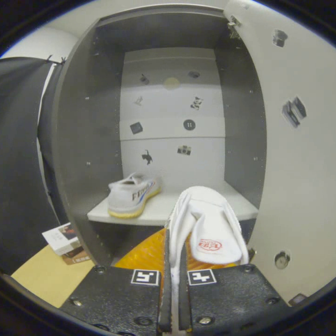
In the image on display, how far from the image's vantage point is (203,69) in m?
0.437

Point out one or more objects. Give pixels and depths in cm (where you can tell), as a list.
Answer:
- shoe cabinet (87, 140): 30.3 cm
- box (62, 237): 42.8 cm
- cabinet door (325, 154)

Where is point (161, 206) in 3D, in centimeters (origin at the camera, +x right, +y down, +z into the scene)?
(-1.5, 9.3, 31.4)

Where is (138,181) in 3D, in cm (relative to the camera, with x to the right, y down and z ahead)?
(-6.4, 3.3, 33.2)

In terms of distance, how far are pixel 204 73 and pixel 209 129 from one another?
0.248m

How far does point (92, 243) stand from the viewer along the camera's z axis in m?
0.271

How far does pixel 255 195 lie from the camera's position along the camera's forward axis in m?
0.282

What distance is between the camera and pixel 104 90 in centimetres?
35.0

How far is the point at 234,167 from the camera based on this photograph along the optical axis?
1.345ft

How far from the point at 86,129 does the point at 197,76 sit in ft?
1.389

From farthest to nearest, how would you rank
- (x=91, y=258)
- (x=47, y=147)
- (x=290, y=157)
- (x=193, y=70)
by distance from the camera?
(x=47, y=147), (x=193, y=70), (x=91, y=258), (x=290, y=157)

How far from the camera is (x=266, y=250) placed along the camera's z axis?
18.5 centimetres

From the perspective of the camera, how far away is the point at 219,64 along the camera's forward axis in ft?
1.302

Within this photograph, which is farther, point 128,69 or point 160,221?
point 128,69

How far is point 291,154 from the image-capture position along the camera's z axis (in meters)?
0.156

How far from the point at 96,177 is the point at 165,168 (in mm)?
241

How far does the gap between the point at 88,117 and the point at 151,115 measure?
23.1cm

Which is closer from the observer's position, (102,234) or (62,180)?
(62,180)
